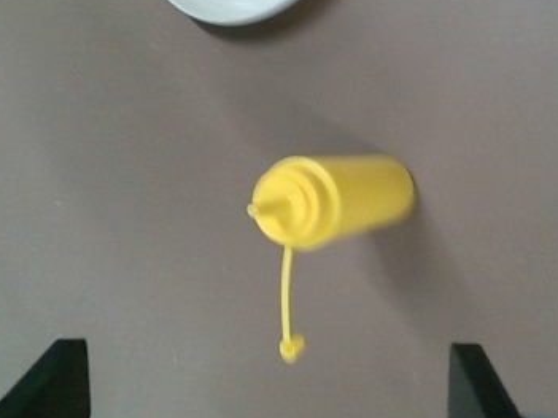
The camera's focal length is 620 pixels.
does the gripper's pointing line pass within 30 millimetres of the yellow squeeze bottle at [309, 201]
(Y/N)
Y
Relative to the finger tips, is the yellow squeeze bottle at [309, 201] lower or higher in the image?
higher
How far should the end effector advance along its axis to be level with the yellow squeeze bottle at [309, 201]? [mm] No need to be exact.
144 millimetres
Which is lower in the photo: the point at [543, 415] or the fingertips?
the point at [543, 415]
